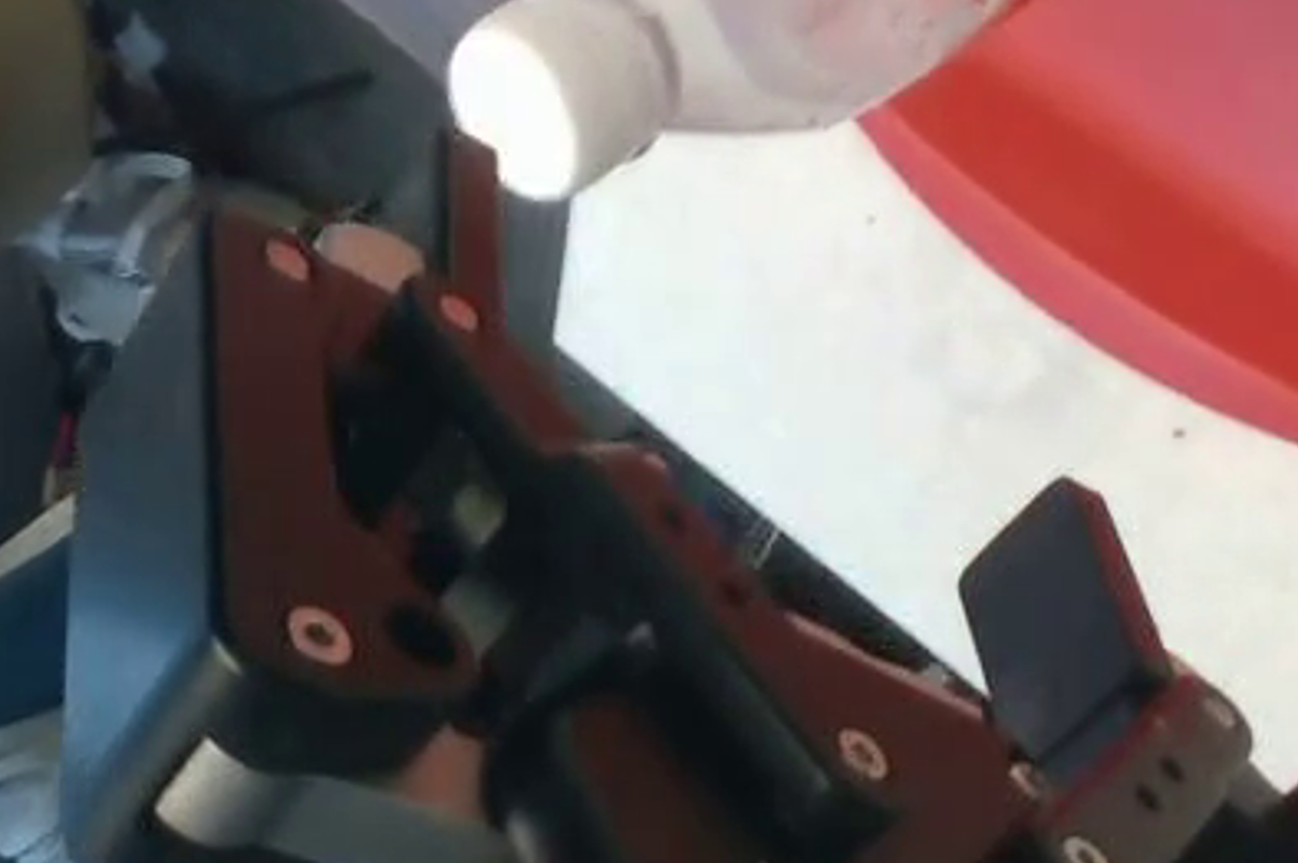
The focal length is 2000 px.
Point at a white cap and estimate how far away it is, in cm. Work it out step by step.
Location: (561, 77)
Opposite edges: (514, 2), (614, 165)
Size in pixels = √((614 - 514)² + (165 - 2)²) = 191 px
Actual size ≈ 3.0 cm
Distance from the camera = focal length · actual size / size in pixels = 2000 · 3.0 / 191 = 31.4 cm
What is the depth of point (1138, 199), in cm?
53.3
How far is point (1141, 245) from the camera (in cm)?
53.0
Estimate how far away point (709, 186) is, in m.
0.67
